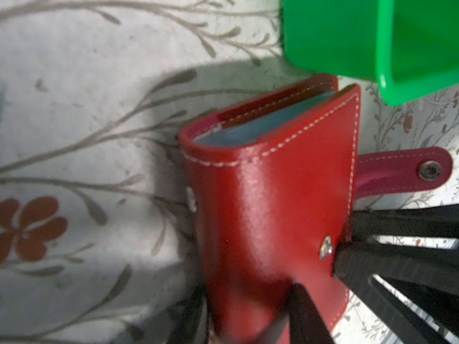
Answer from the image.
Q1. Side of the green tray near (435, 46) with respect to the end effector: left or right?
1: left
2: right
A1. 2: right

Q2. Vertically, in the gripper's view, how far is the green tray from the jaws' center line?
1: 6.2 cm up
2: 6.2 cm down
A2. 1: 6.2 cm up

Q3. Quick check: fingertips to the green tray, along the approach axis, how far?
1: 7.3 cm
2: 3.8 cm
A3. 1: 7.3 cm

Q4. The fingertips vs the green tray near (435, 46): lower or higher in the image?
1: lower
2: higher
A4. 1: lower

